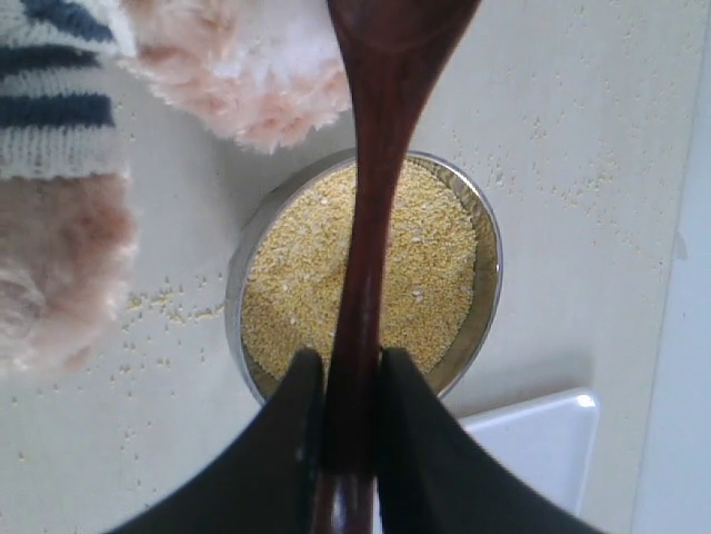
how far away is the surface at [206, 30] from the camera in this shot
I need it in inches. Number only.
5.1
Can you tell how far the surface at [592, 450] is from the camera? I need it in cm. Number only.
46.9
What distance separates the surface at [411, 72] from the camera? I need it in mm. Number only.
110
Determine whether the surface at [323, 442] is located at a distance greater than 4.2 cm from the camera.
yep
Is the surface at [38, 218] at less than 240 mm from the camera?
yep
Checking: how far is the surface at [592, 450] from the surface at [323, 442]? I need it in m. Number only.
0.444
